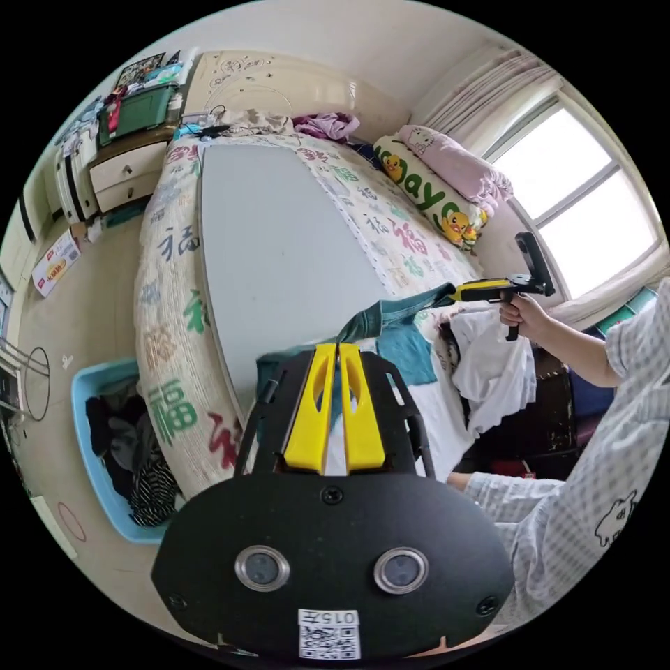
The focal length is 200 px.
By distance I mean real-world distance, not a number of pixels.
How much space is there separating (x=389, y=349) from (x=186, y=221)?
1.974 feet

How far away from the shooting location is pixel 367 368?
101 millimetres

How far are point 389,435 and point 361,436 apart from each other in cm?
1.1

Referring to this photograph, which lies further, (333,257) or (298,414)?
(333,257)

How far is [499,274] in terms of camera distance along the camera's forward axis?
114.0 centimetres

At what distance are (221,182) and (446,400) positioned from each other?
3.105 ft

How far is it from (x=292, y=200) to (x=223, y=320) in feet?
1.469

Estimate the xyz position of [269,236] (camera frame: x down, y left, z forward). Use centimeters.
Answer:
(-25.1, 16.2, 41.5)

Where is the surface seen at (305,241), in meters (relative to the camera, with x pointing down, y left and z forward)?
(-0.254, 0.081, 0.456)

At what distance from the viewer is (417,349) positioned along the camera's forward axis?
0.486m

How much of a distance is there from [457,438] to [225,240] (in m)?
0.805

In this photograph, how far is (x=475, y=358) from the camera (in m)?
0.490

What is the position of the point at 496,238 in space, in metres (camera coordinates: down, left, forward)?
(-0.791, -1.222, 1.068)

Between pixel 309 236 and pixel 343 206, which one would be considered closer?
pixel 309 236

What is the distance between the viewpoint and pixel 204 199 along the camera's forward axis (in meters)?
0.367

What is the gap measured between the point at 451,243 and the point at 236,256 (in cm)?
126.2

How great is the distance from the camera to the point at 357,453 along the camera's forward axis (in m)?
0.063

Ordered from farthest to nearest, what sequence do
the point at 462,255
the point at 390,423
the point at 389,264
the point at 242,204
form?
1. the point at 462,255
2. the point at 389,264
3. the point at 242,204
4. the point at 390,423

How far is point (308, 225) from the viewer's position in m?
0.485

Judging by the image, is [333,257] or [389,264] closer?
[333,257]

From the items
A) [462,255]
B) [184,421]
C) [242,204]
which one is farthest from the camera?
[462,255]

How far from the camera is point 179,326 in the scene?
284 millimetres

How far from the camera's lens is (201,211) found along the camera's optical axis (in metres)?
0.357
